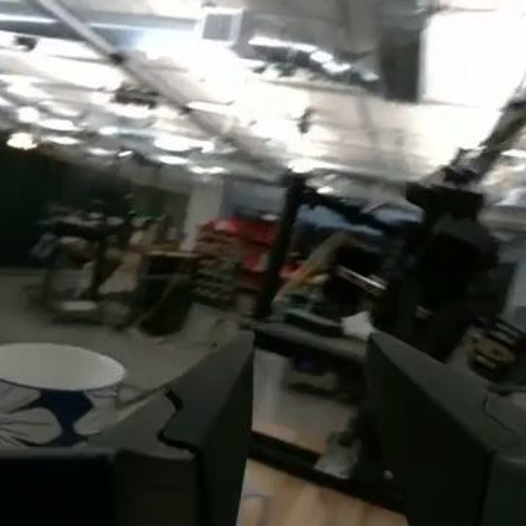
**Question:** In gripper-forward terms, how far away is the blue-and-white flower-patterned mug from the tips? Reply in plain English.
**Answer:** Moving straight along its axis, the tool tip reaches the level of the blue-and-white flower-patterned mug after 11.8 cm.

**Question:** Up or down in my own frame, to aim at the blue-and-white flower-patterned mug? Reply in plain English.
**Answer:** In the camera picture, the vertical way to aim at the blue-and-white flower-patterned mug is down.

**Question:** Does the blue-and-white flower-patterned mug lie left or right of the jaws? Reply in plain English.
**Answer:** Horizontally, the blue-and-white flower-patterned mug is offset from the gripper to the left.

